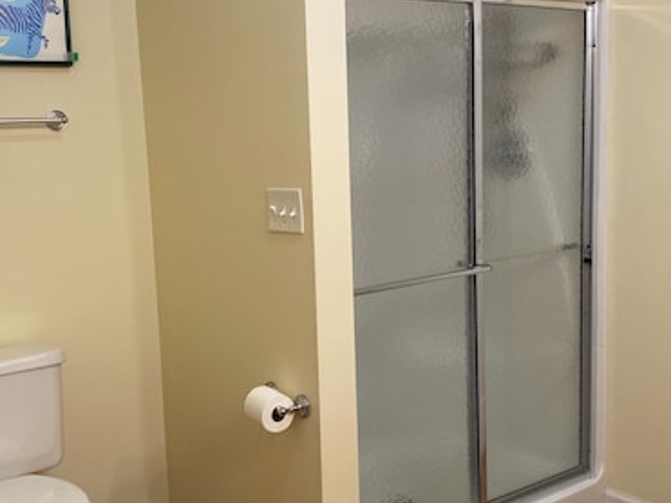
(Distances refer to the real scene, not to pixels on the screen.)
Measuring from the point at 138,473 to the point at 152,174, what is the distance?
0.98 metres

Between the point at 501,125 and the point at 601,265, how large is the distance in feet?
2.02

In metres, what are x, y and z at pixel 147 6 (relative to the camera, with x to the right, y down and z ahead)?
(-0.57, -0.74, 2.58)

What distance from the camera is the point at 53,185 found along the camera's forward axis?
2531 millimetres

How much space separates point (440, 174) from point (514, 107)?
0.41 meters

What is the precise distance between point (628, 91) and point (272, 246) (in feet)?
4.40

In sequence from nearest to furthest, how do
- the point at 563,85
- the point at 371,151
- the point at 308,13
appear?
the point at 308,13
the point at 371,151
the point at 563,85

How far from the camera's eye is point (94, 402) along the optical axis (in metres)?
2.67

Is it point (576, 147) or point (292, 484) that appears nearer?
point (292, 484)

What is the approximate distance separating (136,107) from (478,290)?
47.5 inches

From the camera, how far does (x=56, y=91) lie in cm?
252

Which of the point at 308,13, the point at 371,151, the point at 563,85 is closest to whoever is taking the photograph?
the point at 308,13

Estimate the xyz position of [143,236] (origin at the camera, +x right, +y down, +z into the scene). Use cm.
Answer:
(-61, -5, 273)

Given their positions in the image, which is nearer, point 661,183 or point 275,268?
point 275,268

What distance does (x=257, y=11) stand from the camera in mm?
2129

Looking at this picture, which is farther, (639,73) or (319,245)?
(639,73)

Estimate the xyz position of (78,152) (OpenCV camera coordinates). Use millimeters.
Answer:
(-771, -296, 2575)

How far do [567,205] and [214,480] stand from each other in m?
1.46

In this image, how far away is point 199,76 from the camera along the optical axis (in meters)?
2.39

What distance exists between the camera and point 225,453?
2.52 m

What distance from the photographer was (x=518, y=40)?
2.68 m

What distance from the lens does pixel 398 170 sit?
242 cm

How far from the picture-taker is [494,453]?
275 centimetres
